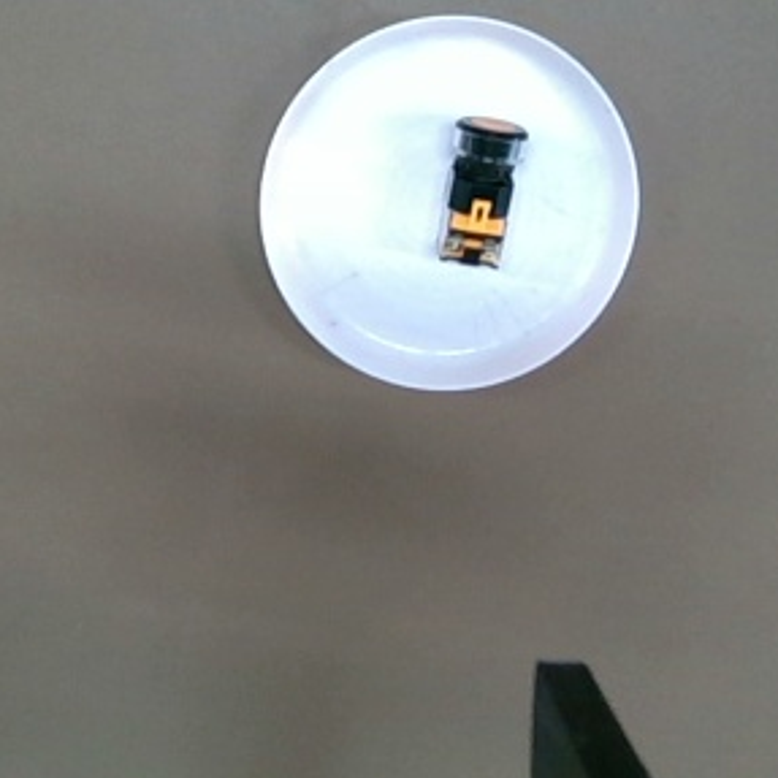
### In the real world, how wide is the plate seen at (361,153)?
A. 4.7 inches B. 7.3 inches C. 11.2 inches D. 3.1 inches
B

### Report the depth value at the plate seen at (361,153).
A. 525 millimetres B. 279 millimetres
A

